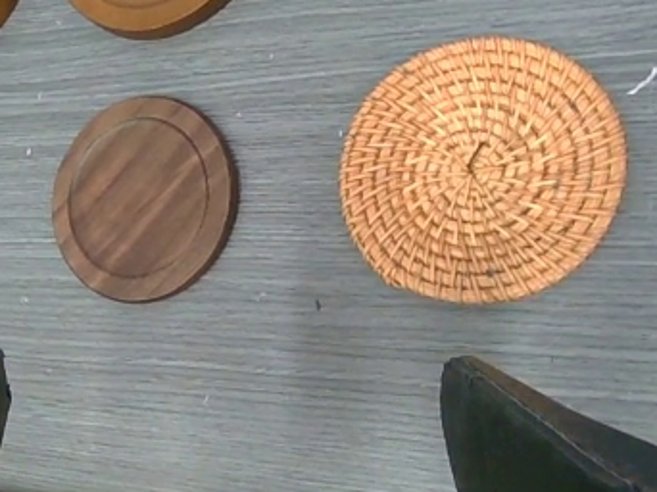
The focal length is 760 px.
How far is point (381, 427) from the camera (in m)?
0.281
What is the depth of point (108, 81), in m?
0.344
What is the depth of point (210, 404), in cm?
31.0
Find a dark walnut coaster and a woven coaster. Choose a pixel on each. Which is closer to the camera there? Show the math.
Dark walnut coaster: pixel (146, 183), depth ~ 32.4 cm
Woven coaster: pixel (483, 166), depth ~ 26.9 cm
Compare the depths: 26.9 < 32.4
Answer: woven coaster
